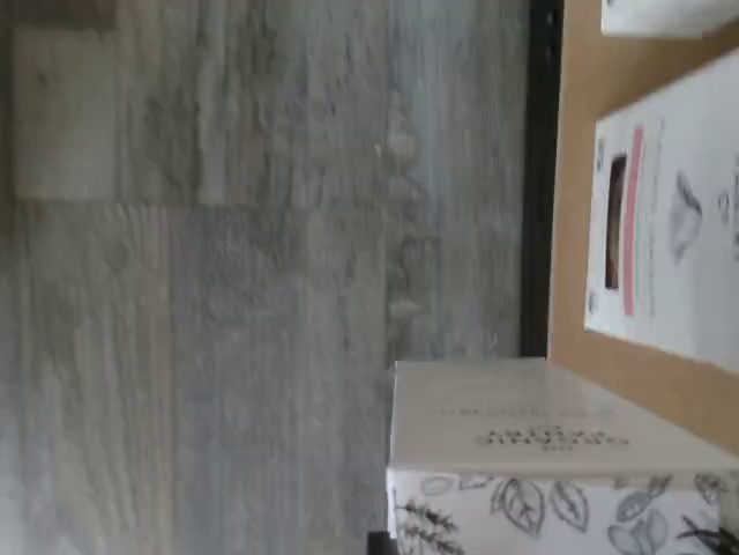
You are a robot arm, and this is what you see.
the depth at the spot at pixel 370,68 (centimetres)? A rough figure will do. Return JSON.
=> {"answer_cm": 46}
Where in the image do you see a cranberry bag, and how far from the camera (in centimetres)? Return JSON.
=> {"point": null, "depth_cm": null}
